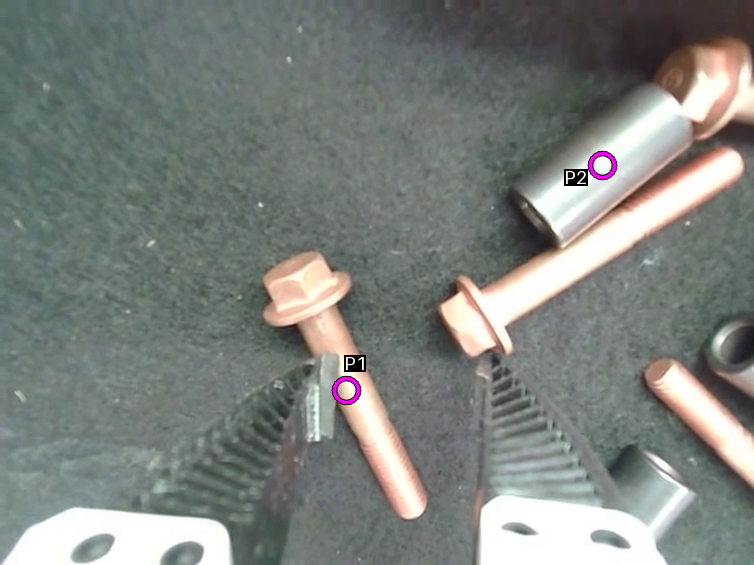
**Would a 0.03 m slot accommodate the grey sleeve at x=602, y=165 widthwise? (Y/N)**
Y

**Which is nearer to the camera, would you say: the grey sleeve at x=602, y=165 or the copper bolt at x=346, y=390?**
The grey sleeve

